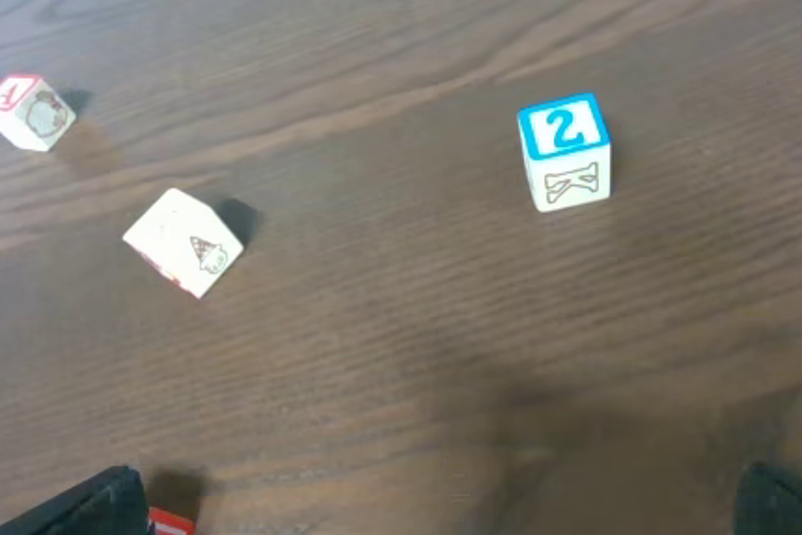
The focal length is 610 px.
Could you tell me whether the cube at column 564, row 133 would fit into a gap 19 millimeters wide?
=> No
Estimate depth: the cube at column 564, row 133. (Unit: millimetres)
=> 222 millimeters
